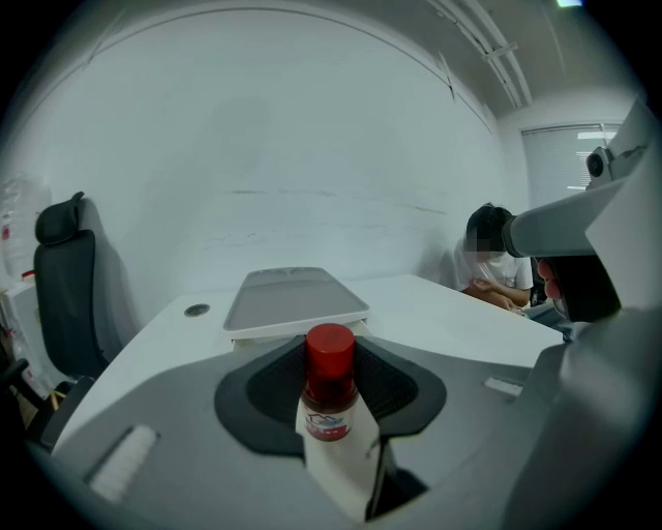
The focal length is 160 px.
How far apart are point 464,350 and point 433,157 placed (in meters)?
0.866

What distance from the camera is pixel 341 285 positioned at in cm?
30.4

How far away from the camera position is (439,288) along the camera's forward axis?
488 millimetres

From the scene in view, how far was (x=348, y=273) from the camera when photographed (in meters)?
0.579

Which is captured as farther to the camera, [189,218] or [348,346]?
[189,218]

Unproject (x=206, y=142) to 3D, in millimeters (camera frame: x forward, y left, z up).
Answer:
(323, 374, 364)

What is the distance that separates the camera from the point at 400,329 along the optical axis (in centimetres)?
28.9

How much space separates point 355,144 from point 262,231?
45.0cm

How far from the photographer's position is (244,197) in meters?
0.408

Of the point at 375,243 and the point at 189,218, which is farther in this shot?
the point at 375,243

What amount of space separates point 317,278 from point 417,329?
0.238 metres

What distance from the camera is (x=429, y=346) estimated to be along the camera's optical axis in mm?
235

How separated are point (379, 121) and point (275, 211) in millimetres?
558

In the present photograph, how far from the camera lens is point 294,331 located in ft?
0.572

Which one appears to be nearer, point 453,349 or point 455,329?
point 453,349

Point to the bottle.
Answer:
(329,378)

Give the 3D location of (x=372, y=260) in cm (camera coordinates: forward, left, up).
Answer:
(60.5, -16.7, 1.1)

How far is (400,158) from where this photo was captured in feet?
1.839
